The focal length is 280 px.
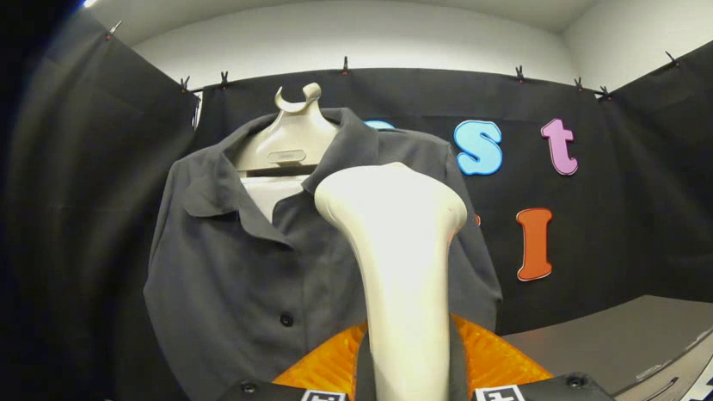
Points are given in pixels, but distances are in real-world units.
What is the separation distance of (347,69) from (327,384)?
136.3 cm

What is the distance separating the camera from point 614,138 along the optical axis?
3.369 ft

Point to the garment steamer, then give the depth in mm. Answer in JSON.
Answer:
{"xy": [402, 296], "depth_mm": 112}

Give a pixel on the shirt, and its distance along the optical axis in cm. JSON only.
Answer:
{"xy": [242, 270], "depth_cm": 30.3}

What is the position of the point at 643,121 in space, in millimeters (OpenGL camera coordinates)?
(1424, 493, -806)

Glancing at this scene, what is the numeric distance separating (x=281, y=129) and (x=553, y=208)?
1.128 m

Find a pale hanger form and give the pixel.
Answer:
[290,132]

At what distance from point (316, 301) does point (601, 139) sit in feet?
5.223

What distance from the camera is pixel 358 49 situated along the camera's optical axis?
5.815 feet

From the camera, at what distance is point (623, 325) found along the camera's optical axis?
0.334 m

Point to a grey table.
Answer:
(630, 348)

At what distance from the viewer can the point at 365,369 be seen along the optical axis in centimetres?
8.8

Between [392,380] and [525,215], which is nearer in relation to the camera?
[392,380]

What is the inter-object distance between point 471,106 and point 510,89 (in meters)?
0.273

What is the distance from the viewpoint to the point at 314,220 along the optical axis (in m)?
0.318

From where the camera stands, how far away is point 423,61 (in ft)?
5.737

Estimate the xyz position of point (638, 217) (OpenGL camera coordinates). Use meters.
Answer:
(1.376, -0.093, -0.867)

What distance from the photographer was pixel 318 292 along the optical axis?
0.291 m

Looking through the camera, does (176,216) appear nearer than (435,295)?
No

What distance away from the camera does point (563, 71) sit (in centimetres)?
175.7

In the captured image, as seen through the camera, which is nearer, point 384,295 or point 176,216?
point 384,295
